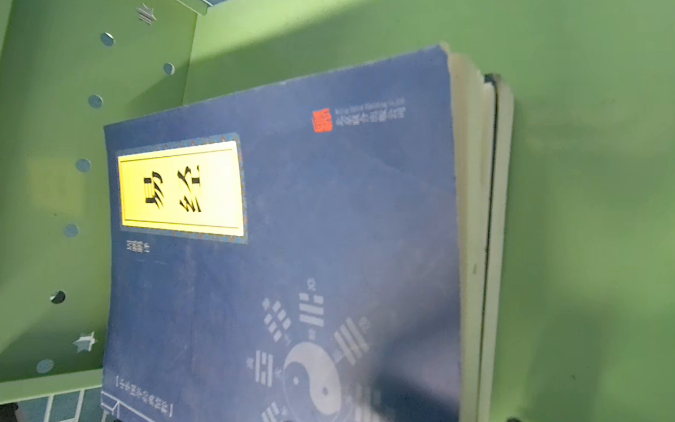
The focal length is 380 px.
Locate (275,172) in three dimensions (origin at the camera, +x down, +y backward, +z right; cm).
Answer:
(-1.0, -12.0, -1.7)

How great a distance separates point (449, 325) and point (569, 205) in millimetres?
53

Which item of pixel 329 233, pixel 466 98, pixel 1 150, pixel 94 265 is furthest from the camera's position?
pixel 94 265

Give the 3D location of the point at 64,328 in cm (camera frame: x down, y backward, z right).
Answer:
(5.3, -20.2, -12.8)

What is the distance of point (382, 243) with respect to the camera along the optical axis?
0.298ft

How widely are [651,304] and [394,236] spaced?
6.6 cm

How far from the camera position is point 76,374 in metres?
0.198

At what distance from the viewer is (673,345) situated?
0.080m

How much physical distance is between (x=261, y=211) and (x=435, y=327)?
6.7 centimetres

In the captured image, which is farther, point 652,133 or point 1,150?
point 1,150

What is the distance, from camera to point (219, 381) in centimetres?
13.8

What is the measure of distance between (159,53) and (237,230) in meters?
0.145

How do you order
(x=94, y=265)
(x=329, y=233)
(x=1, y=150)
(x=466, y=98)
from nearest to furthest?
(x=466, y=98), (x=329, y=233), (x=1, y=150), (x=94, y=265)

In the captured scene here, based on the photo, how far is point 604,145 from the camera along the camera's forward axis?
0.316 ft

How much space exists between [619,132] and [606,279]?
3.7cm

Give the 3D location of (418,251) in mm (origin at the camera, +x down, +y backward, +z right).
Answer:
(9, -84, 19)

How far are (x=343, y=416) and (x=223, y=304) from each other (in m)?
0.061

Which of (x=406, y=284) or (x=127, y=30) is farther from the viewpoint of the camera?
(x=127, y=30)

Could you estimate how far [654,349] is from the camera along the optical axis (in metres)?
0.082

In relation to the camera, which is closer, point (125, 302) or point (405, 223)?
point (405, 223)

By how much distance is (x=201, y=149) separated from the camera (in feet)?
0.486

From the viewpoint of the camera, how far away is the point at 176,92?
23.9cm

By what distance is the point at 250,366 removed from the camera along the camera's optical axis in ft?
0.415
